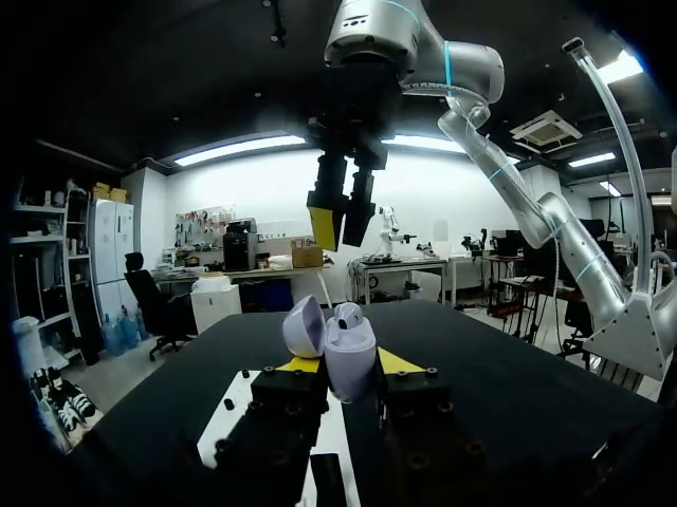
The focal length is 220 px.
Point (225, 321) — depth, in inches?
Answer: 22.8 in.
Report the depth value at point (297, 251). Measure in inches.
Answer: 95.2 in.
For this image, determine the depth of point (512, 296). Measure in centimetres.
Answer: 277.5 cm.
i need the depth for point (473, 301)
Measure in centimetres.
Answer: 321.7 cm.
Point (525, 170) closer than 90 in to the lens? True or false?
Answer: False.
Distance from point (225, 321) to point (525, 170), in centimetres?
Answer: 521.9 cm.
